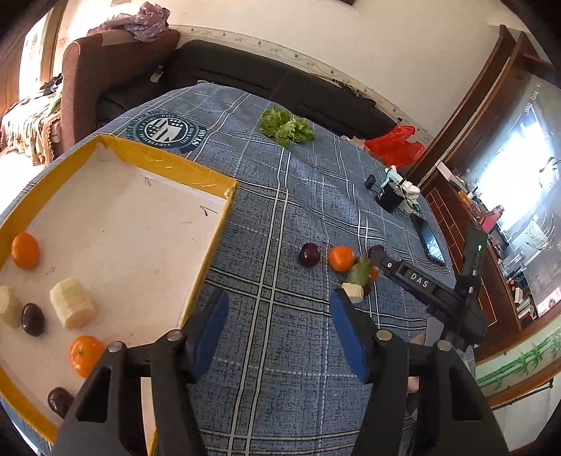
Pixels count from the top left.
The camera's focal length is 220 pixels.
In camera coordinates, the spot at pixel <167, 192> has a depth of 9.4 inches.
The spot at pixel <428, 203> appears at a camera distance of 46.4 inches.
For the spot at pixel <431, 202> versus the spot at pixel <343, 268>, closer to the camera is the spot at pixel <343, 268>.
The distance of the spot at pixel <428, 203> from the spot at pixel <167, 192> is about 58.4 inches.
